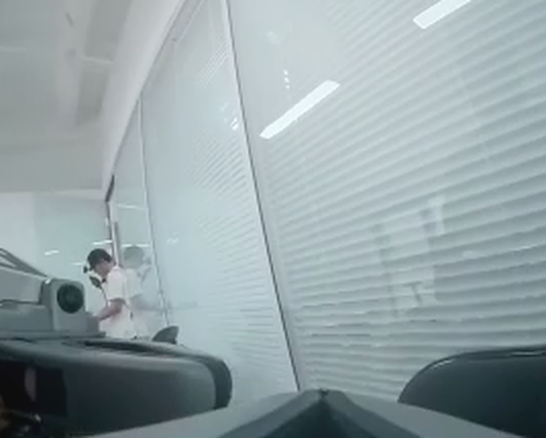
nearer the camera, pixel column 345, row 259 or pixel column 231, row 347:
Pixel column 345, row 259
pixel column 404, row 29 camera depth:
45.3 centimetres
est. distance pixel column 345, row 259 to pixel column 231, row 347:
68.5 centimetres
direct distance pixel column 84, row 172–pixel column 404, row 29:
393.5 centimetres
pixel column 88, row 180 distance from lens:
350.3 centimetres
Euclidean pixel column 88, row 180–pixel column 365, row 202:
380.7 centimetres
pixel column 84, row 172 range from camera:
351.0 centimetres
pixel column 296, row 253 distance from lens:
72.7 centimetres
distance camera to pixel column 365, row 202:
55.0 centimetres
